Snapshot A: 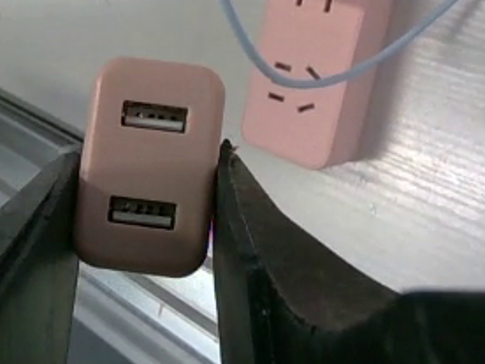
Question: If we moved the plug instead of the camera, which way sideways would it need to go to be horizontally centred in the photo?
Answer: Right.

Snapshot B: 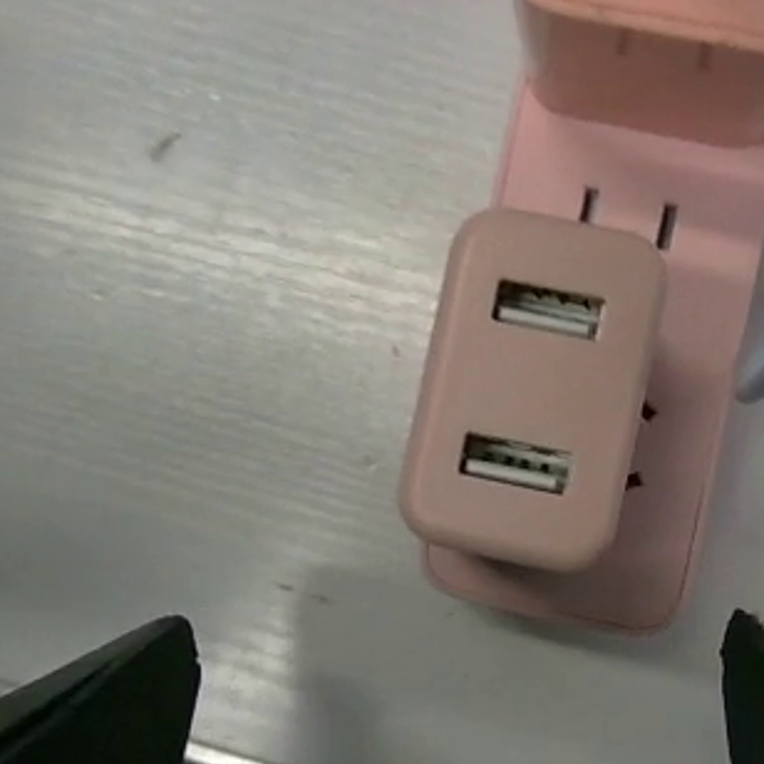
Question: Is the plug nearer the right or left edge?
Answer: Right.

